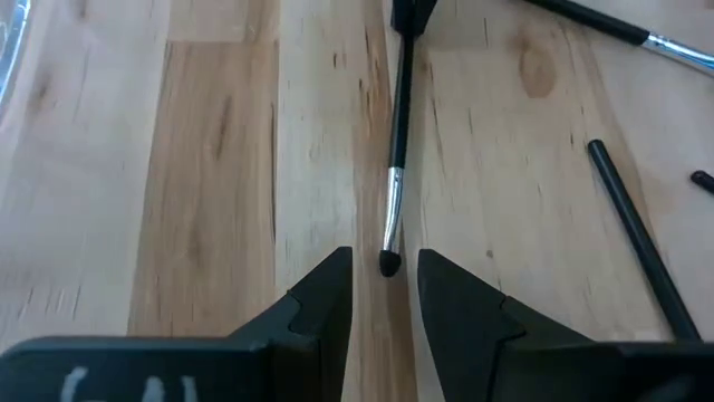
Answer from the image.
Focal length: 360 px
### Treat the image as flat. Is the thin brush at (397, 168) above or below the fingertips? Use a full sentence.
The thin brush at (397, 168) appears above the fingertips in the image.

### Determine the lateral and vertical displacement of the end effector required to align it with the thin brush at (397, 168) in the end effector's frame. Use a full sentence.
Before approaching the thin brush at (397, 168), the arm must first move 4 millimeters to the right and 22 millimeters up.

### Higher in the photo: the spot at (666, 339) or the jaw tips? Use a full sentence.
In the photo, the jaw tips appear higher than the spot at (666, 339).

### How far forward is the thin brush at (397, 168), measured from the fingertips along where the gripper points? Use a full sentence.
The along-axis distance from the fingertips to the thin brush at (397, 168) works out to 33 millimeters.

